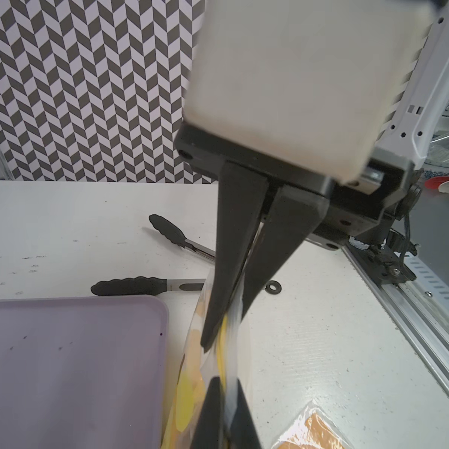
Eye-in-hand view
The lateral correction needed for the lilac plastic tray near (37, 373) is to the left.
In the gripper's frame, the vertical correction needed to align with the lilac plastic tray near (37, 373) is 14.4cm down.
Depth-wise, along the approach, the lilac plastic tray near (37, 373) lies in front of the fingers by 10.9cm.
